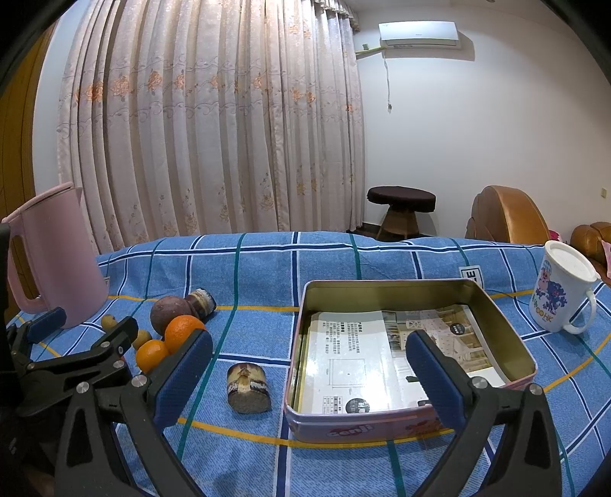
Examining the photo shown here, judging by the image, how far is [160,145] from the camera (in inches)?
29.35

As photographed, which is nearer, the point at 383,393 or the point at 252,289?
the point at 383,393

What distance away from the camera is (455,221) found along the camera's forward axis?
202.4 cm

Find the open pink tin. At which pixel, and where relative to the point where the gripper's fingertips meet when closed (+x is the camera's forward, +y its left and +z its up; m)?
(416,287), offset (0.108, -0.118, 0.010)

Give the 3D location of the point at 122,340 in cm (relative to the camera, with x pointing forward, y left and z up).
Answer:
(11.1, 12.1, -5.0)

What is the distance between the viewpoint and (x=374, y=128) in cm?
207.4

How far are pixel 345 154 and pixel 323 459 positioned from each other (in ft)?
7.132

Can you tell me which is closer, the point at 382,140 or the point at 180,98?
the point at 180,98

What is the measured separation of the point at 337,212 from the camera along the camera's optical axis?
207.9 centimetres

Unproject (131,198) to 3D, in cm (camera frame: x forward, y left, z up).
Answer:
(72.8, 71.3, 26.1)

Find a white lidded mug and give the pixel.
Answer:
(561, 290)

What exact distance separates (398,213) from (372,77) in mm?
1510

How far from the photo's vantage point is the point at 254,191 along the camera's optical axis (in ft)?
4.146

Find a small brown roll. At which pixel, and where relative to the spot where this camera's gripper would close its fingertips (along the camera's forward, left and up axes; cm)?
(248, 387), offset (1.8, 4.3, -5.2)

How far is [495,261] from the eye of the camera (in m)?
0.255

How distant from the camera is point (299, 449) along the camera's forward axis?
12.7 centimetres

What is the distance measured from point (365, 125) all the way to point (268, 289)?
2.430 metres

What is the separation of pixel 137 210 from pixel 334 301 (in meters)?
0.923

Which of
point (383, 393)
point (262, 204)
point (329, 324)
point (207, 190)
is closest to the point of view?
point (383, 393)

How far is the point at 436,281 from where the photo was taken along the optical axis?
232 mm

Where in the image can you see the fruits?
[183, 330]
